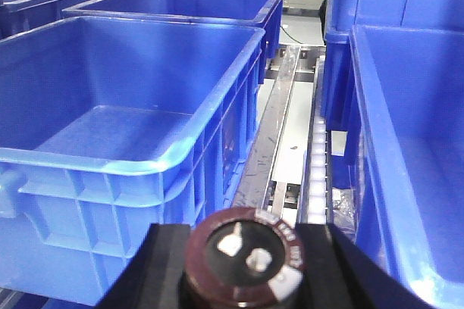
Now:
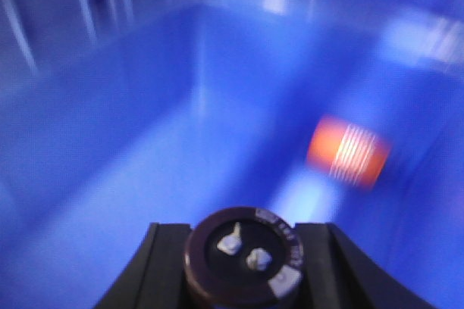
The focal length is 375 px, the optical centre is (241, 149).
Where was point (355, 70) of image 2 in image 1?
[190, 57]
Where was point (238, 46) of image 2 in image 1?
[117, 64]
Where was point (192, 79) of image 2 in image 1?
[92, 96]
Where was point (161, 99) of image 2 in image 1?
[70, 105]
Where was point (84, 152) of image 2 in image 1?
[18, 131]
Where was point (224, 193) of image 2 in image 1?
[123, 148]
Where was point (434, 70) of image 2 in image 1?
[228, 43]
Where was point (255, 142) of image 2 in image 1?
[143, 122]
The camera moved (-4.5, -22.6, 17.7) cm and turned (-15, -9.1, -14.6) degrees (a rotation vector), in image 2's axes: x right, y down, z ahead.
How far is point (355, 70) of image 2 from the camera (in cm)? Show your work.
Same point in image 1: (190, 57)
Lens distortion: small
Without the rotation = (190, 57) rotated by (15, 9.1, 14.6) degrees = (288, -59)
Parallax in y = -59 - 70 = -129 px
Pixels from centre = -59 - 149 = -208 px
Depth = (focal length * move down - pixels from centre * move ahead) / parallax = (375 * (-22.6) - (-208) * 17.7) / (-129) = (-8475 - (-3681.6)) / (-129) = -4793.4 / (-129) = 37.2 cm
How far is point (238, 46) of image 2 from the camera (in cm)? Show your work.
Same point in image 1: (117, 64)
Lens distortion: small
Without the rotation = (117, 64) rotated by (15, 9.1, 14.6) degrees = (210, -67)
Parallax in y = -67 - 46 = -113 px
Pixels from centre = -67 - 149 = -216 px
Depth = (focal length * move down - pixels from centre * move ahead) / parallax = (375 * (-22.6) - (-216) * 17.7) / (-113) = (-8475 - (-3823.2)) / (-113) = -4651.8 / (-113) = 41.2 cm
